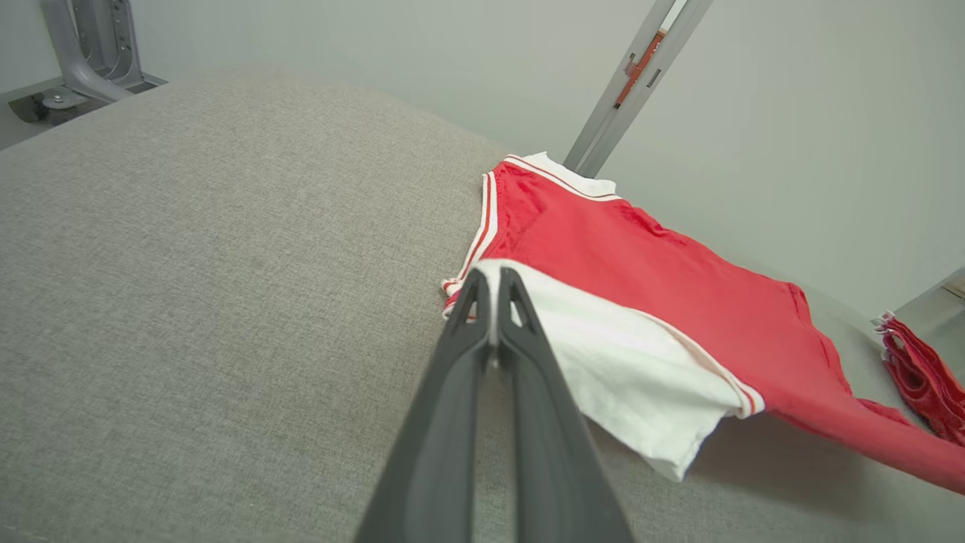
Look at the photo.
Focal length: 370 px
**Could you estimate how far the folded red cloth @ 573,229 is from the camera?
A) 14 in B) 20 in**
A

